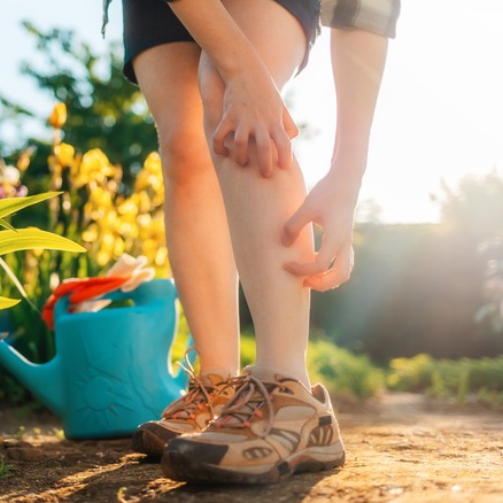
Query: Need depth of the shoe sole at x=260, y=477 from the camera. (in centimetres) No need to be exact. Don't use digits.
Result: one hundred fifty-five centimetres
